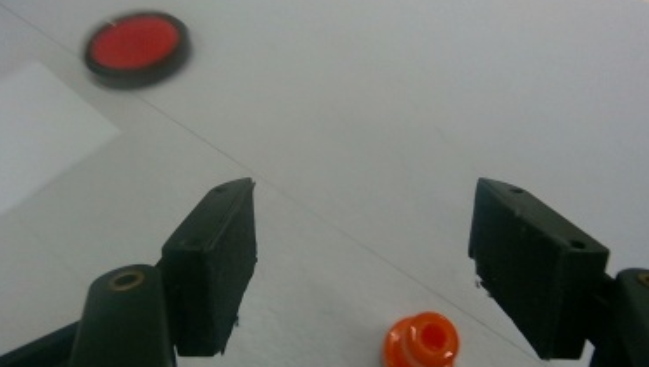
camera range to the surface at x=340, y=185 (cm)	20.0
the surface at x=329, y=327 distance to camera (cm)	16.0
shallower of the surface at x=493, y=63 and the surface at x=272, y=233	surface at x=272, y=233
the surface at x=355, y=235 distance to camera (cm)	18.4
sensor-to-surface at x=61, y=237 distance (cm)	18.8
